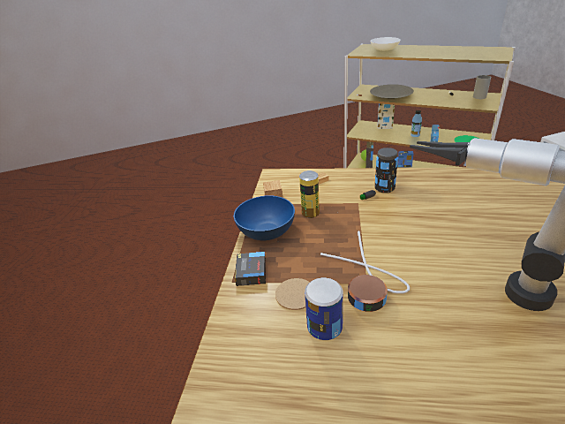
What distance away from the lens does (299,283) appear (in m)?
0.913

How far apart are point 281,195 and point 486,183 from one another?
2.112 ft

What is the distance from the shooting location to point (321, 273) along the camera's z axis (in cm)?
94.1

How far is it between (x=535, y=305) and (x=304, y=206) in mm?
594

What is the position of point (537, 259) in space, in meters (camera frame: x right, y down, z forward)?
(0.489, 0.091, 0.741)

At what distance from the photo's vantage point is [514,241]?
0.978 m

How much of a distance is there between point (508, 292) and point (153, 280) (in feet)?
6.117

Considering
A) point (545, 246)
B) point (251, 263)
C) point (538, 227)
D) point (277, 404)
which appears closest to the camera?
point (277, 404)

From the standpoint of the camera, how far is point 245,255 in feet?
3.202

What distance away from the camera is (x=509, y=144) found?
0.676 meters

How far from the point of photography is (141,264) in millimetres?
2337

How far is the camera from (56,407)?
162.6cm

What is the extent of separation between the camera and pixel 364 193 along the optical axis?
1.182m

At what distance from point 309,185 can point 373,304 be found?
383mm

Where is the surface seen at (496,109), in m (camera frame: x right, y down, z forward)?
(1.091, -0.524, 1.969)

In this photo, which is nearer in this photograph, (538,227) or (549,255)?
(549,255)

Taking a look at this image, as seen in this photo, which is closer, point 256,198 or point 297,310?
point 297,310
